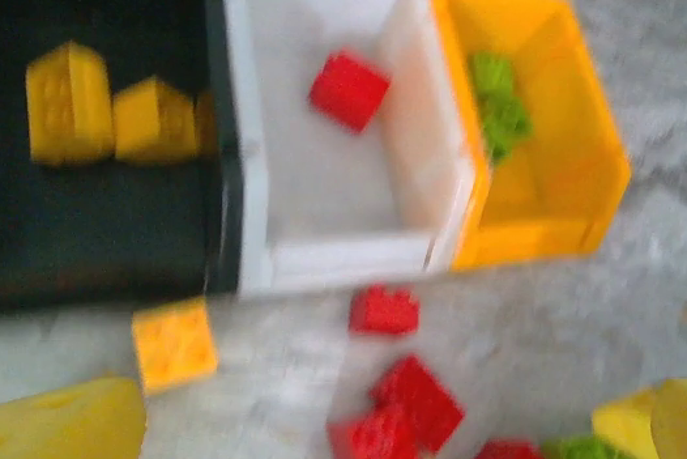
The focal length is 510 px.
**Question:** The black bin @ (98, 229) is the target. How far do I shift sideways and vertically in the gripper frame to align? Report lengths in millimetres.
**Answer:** 155 mm left, then 49 mm down

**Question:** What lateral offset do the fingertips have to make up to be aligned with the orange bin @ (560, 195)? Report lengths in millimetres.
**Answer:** 120 mm right

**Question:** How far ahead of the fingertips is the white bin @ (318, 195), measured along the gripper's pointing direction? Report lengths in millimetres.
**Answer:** About 226 mm

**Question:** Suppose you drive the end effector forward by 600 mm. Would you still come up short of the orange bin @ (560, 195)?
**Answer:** No

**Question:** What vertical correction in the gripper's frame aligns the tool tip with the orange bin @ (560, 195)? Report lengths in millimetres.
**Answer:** 76 mm down

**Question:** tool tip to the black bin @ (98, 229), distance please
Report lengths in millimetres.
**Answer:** About 232 mm

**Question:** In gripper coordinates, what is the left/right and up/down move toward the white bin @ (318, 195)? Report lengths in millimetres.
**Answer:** 49 mm left, then 56 mm down

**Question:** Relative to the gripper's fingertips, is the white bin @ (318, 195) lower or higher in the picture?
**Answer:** Higher

